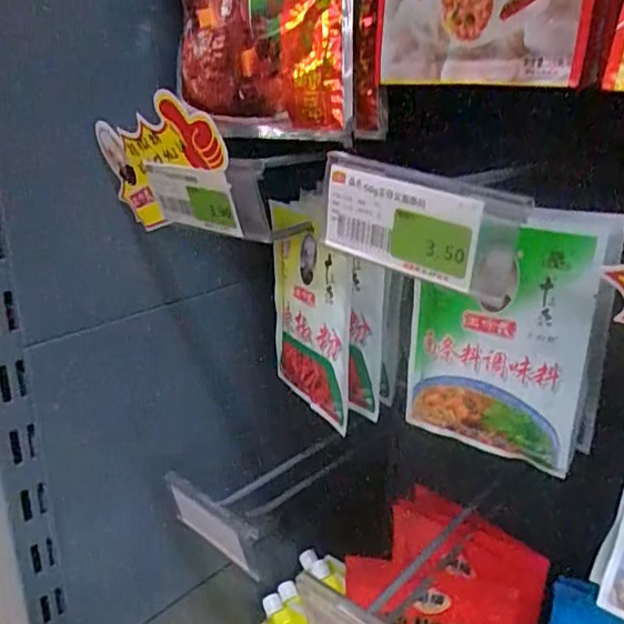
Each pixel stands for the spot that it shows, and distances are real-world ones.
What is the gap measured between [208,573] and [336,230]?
0.465 metres

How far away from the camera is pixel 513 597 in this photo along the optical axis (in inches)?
18.49

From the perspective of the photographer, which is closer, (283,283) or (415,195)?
(415,195)

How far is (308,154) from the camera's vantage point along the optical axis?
411 millimetres

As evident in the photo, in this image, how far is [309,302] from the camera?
458 mm

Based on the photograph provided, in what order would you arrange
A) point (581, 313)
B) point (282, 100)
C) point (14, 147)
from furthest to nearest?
point (14, 147), point (282, 100), point (581, 313)

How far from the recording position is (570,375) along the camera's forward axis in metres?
0.360

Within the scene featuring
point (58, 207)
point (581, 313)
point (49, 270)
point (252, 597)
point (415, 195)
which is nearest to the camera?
point (415, 195)

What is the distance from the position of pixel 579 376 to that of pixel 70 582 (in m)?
0.426

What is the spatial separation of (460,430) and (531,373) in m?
0.070

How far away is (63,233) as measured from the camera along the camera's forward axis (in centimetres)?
54.7

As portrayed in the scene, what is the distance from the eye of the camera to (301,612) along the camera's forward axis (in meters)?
0.681

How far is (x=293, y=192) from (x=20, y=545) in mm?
338

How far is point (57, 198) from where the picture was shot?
19.87 inches

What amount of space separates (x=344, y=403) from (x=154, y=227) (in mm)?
183

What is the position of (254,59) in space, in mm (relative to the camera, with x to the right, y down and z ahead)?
(-34, -150, 374)

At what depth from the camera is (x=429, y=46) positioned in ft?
1.086

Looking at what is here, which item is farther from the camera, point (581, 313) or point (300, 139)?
point (300, 139)

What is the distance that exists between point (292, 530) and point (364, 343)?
324 millimetres

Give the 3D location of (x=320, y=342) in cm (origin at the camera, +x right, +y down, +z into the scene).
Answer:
(0.6, 2.2, 45.4)

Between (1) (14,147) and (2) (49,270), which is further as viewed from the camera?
(2) (49,270)

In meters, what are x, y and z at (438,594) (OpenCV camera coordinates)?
(0.094, 0.210, 0.467)

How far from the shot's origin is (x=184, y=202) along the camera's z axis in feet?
1.277
